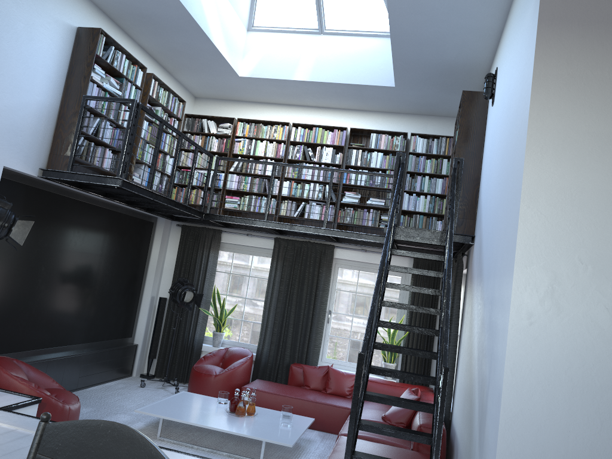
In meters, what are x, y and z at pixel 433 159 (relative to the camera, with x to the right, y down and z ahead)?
(1.83, -0.71, 7.63)

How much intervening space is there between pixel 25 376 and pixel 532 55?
4846 millimetres

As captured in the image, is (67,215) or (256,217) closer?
(67,215)

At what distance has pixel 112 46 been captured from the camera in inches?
240

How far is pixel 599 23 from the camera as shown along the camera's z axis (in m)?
3.21

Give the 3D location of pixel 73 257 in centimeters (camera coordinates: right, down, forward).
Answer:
(-282, 60, 641)

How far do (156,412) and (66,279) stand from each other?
2.04m

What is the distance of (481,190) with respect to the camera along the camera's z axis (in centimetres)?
551

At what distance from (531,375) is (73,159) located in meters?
4.68

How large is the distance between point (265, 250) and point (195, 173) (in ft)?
5.39

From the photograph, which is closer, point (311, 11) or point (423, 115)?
point (311, 11)

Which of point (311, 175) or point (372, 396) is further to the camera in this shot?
point (311, 175)

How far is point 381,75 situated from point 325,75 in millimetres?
774

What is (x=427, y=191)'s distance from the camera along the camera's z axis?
298 inches

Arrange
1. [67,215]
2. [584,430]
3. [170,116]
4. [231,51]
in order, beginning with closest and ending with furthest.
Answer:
1. [584,430]
2. [67,215]
3. [231,51]
4. [170,116]

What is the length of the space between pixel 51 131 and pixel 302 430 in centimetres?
413

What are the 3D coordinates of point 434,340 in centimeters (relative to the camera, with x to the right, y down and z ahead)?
(181, 186, 746)

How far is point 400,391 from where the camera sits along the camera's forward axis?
7.04m

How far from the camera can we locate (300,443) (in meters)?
5.91

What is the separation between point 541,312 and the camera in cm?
300

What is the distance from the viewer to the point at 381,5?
22.7 ft

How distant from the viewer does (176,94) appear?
7587mm

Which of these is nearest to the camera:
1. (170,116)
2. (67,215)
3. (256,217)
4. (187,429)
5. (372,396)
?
(372,396)
